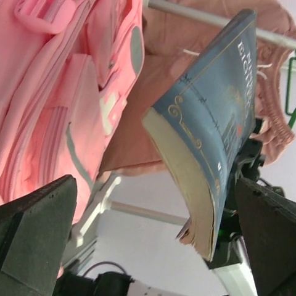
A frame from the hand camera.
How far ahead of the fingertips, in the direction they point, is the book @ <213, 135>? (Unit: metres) 0.042 m
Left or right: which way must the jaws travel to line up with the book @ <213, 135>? Right
